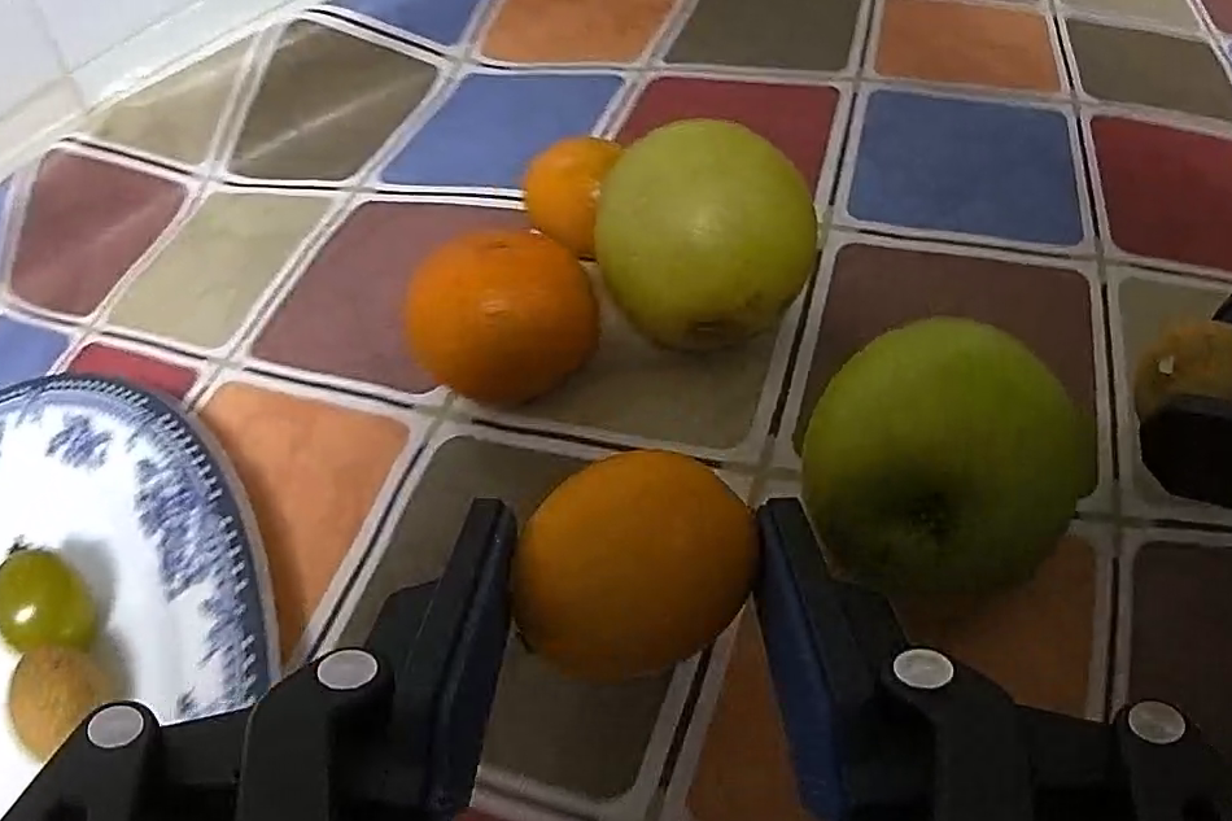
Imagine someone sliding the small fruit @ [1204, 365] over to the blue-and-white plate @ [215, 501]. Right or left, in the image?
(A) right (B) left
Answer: B
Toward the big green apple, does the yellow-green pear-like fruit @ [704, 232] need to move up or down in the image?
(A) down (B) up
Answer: A
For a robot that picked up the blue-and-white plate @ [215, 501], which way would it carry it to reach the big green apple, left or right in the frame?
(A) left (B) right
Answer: B
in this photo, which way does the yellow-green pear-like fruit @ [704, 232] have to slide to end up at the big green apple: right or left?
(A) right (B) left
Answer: A
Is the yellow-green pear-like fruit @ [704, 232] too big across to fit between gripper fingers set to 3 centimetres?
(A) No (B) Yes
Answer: B
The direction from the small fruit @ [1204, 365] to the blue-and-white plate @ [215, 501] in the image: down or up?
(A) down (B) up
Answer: A
